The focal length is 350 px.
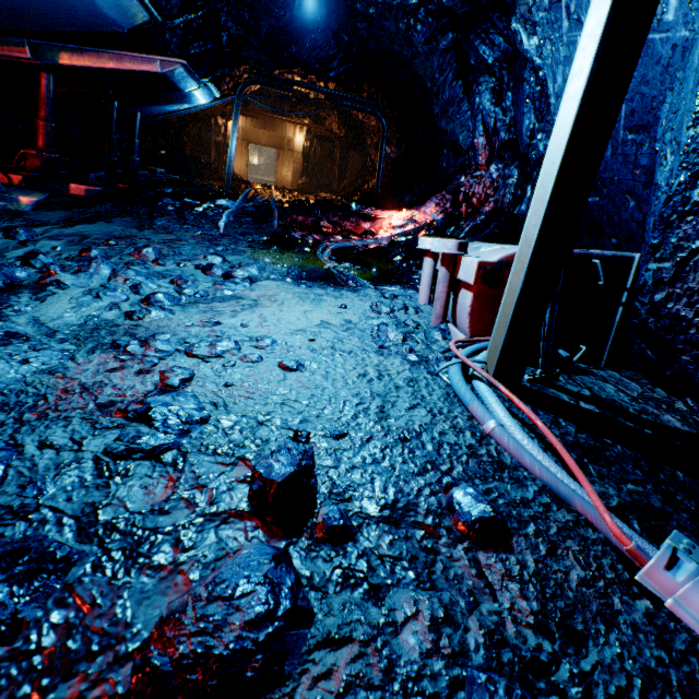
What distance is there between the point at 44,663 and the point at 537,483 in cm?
148

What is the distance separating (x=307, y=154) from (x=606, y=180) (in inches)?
893

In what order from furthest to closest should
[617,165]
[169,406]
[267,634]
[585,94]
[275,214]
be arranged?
1. [275,214]
2. [617,165]
3. [585,94]
4. [169,406]
5. [267,634]

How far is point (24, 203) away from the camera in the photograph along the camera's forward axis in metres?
3.99

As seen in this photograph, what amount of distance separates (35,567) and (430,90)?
10903mm

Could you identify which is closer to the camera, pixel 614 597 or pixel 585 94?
pixel 614 597

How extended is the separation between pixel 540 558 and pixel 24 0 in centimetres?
553

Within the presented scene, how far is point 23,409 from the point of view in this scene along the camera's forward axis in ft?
4.17

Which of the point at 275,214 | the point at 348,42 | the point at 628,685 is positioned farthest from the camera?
the point at 348,42

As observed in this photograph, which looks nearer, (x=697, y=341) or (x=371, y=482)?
(x=371, y=482)

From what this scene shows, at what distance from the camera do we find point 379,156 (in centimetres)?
1248

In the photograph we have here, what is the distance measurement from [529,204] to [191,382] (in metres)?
5.99

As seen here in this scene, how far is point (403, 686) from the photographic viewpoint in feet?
2.38

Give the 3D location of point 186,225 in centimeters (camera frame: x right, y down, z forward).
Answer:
(-242, -184, 519)

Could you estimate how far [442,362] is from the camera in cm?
218

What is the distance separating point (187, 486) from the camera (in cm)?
107

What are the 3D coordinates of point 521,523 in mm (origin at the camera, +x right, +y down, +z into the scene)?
(571, 579, 1161)

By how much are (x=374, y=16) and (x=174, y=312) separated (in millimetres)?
8997

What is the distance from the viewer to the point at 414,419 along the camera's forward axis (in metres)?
1.59

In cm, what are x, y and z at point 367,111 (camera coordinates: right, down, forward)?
(61, -802, 1180)

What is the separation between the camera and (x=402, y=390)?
1.82 m

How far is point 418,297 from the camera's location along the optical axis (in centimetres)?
346

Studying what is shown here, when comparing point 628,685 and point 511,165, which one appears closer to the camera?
point 628,685
